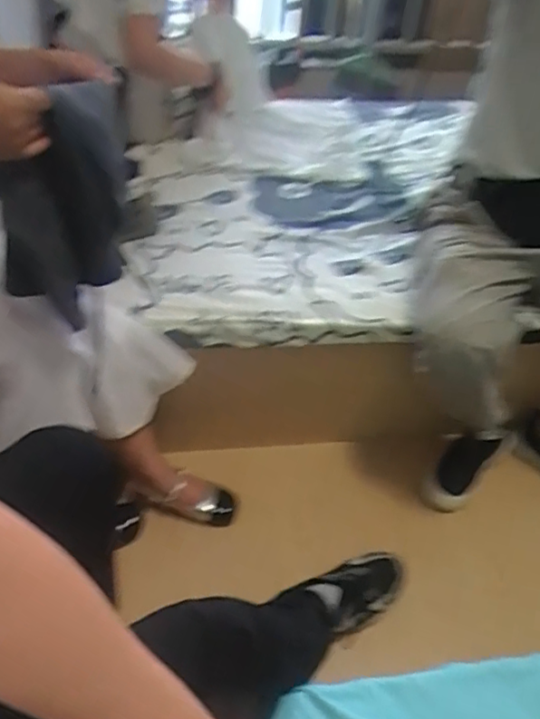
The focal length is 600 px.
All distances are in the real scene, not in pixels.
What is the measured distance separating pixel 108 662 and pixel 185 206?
1.124 meters

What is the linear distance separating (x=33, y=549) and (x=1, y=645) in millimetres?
56

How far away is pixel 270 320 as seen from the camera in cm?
110.3

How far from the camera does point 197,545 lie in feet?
3.812

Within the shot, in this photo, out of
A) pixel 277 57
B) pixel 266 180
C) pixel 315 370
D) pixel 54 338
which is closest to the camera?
pixel 54 338

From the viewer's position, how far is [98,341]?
941 mm

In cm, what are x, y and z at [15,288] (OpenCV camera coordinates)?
(-36.0, -10.1, 84.2)

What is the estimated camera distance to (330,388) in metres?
1.360

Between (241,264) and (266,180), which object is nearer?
(241,264)

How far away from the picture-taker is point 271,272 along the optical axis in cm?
121.3

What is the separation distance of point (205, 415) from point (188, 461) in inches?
14.57

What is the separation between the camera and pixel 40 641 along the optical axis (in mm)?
365

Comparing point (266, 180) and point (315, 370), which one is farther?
point (266, 180)

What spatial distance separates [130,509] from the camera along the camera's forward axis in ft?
3.827

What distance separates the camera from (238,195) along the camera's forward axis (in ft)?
4.681

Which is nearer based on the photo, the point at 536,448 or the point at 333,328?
the point at 333,328

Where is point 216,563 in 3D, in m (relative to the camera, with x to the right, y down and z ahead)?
(-0.105, 0.397, 1.153)

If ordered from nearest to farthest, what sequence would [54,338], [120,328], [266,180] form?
[54,338], [120,328], [266,180]

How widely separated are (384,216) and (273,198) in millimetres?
273

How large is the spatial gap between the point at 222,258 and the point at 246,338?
25.3cm

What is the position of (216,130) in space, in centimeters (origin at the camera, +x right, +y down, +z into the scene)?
(-13.6, -57.8, 152.2)

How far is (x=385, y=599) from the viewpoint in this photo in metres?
1.033

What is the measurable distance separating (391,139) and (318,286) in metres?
0.703
